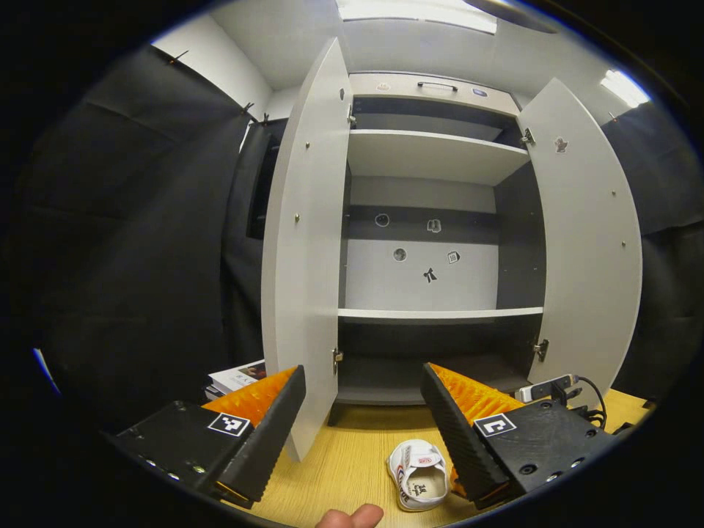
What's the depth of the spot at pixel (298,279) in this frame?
24.7cm from the camera.
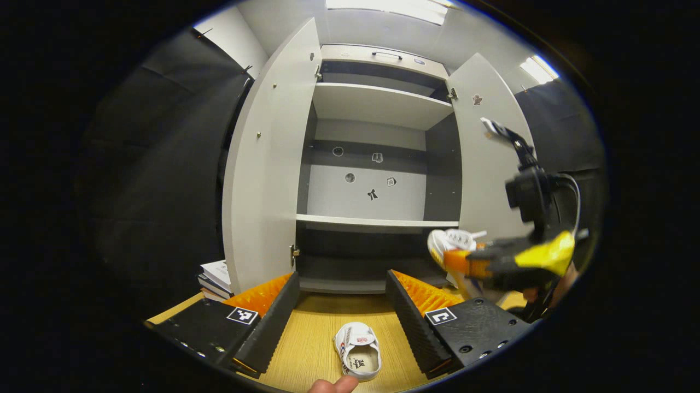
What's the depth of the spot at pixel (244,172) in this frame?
17.9cm from the camera.
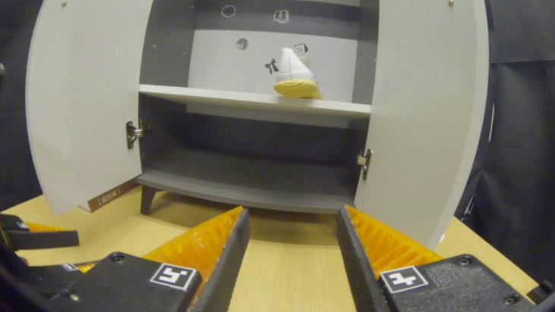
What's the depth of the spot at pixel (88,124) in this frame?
29.6cm from the camera.
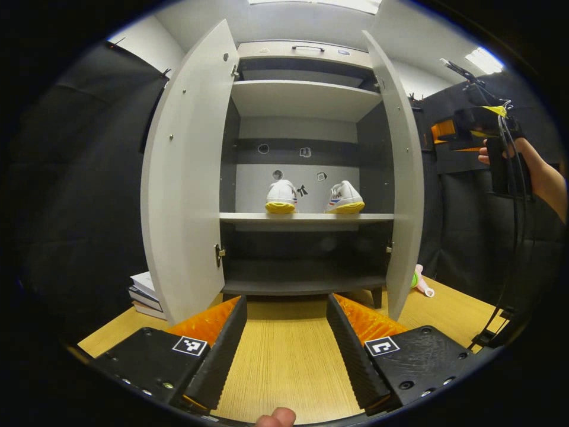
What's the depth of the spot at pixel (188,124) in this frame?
26.1cm from the camera.
